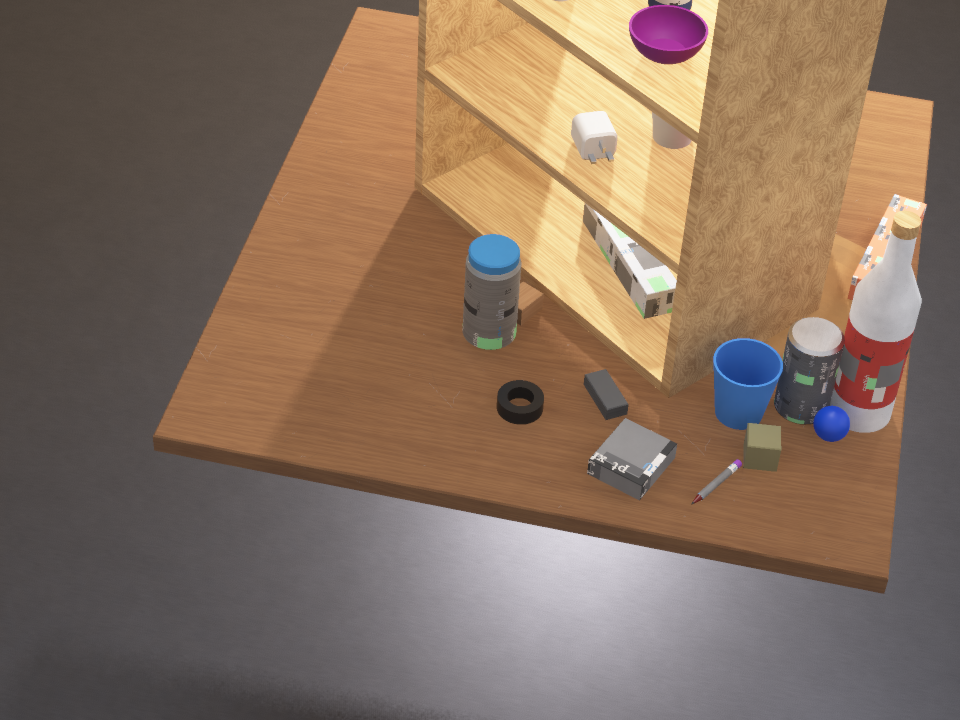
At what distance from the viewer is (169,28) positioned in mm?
4020

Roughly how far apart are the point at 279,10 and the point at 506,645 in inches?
66.47

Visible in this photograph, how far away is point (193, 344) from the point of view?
132.40 inches

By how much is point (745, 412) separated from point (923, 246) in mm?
1428

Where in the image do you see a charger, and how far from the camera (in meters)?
(594, 136), 2.348 meters

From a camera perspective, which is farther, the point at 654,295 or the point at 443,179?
the point at 443,179

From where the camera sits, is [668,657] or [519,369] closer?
[519,369]

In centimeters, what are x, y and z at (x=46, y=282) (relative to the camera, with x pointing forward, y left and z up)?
(345.9, 76.1, 13.6)

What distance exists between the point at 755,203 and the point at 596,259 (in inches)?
13.10

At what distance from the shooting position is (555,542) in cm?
308.0

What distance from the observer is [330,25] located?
13.293 ft

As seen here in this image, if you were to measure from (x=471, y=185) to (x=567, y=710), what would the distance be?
0.786 meters

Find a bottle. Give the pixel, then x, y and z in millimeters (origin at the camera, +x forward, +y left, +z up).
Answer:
[880,332], at (2241, -456, 31)

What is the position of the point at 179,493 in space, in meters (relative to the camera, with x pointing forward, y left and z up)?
(3.120, 0.476, -0.211)

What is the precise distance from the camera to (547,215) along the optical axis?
2.590 meters

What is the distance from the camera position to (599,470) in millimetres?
2270

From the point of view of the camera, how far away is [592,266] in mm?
2522

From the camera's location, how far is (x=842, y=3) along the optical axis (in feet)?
6.963

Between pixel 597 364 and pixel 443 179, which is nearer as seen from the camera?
pixel 597 364
